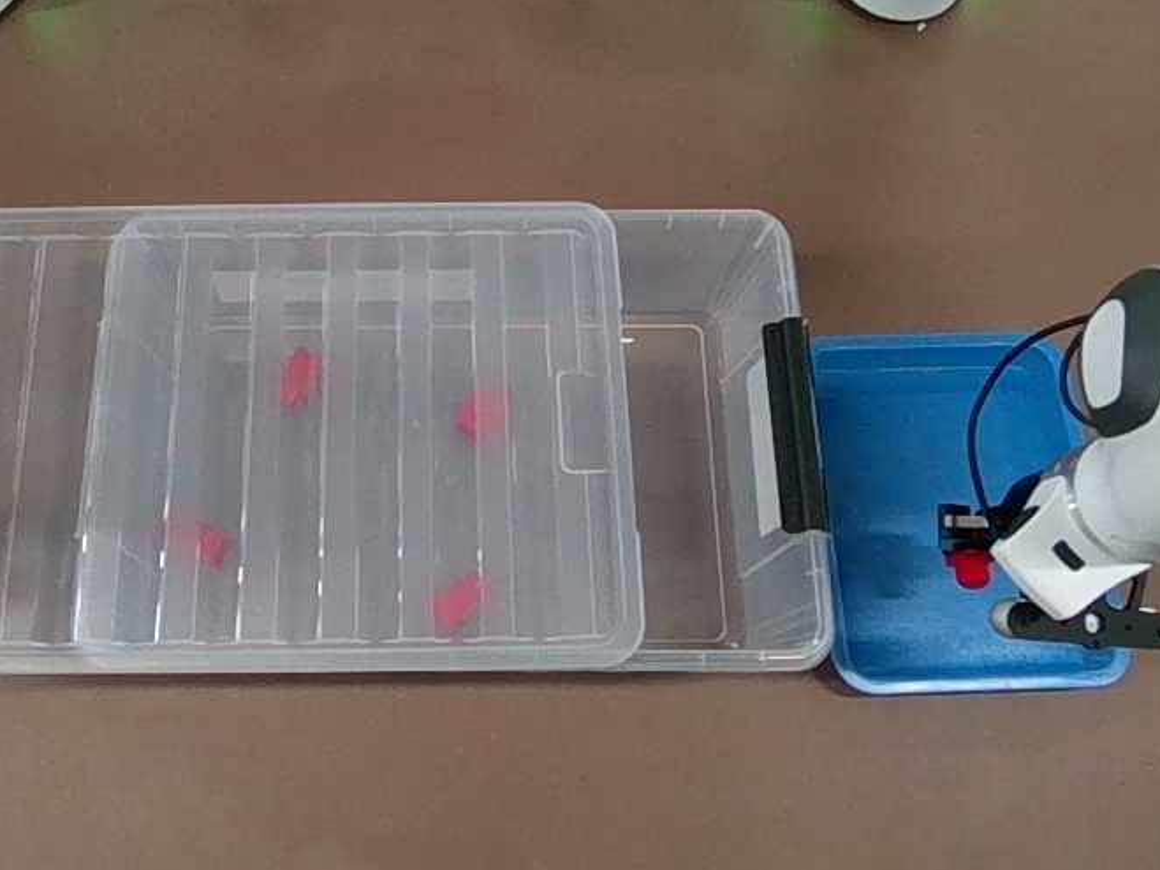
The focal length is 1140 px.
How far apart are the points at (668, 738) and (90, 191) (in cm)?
81.2
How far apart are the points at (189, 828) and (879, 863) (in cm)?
60.3
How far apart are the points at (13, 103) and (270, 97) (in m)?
0.289
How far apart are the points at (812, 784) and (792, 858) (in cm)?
6.5
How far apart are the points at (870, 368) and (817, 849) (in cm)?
45.6
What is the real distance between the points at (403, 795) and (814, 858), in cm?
36.2
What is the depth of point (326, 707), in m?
1.040
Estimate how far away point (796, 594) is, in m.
1.063
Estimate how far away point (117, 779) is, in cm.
101.7
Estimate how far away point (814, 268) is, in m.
1.186
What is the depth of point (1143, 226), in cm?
119.9
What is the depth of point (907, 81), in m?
1.261
